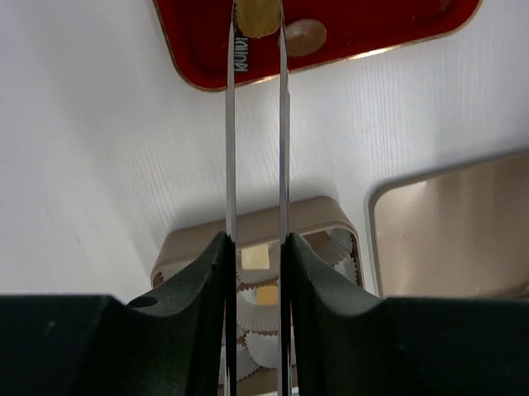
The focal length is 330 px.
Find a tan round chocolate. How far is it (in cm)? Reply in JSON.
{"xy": [306, 35], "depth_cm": 24.3}
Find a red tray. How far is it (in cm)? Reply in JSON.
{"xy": [362, 26], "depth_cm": 25.8}
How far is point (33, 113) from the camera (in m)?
0.269
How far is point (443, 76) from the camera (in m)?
0.279
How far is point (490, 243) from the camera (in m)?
0.353
